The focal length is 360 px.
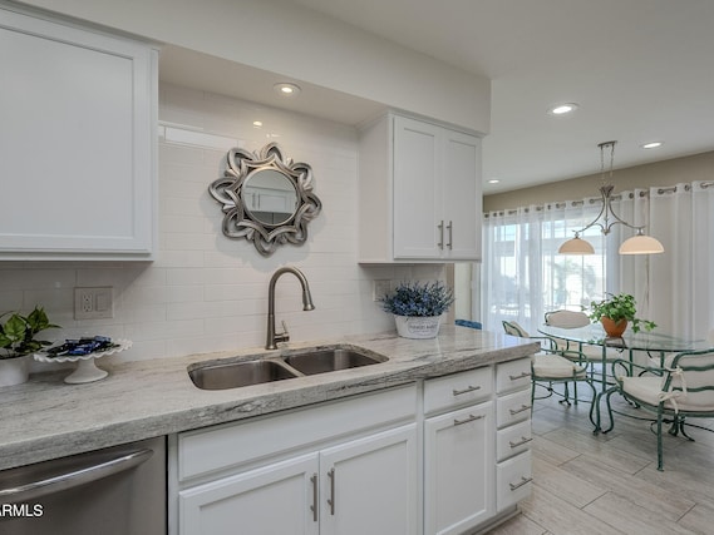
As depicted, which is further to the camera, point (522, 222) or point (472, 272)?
point (472, 272)

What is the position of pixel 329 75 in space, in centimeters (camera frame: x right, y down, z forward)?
(-13, -91, 170)

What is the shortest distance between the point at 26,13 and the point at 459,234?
2.09 m

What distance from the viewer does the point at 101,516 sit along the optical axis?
0.96 metres

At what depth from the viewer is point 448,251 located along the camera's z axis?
2.14 metres

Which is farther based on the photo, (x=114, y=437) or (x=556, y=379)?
(x=556, y=379)

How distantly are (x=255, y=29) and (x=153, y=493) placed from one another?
5.71ft

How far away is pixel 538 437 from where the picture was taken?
290 centimetres

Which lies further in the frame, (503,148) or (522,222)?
(522,222)

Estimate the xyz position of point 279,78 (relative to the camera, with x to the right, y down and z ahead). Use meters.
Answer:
(-0.35, -0.85, 1.60)

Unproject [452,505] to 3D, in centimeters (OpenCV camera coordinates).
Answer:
(43, 109, 164)

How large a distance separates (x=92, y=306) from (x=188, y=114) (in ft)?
3.17

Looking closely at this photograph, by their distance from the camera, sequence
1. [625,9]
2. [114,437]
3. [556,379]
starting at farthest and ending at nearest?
[556,379] → [625,9] → [114,437]

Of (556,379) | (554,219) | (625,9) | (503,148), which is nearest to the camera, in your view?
(625,9)

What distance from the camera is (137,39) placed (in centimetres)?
132

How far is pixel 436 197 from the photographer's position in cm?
209

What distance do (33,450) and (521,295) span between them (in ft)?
18.4

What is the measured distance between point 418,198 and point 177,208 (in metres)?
1.24

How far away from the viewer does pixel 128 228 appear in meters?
1.29

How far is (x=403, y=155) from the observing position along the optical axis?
6.46 ft

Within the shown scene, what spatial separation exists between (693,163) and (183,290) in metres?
4.93

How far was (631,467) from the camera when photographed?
8.02ft

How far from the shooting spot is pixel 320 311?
6.75ft
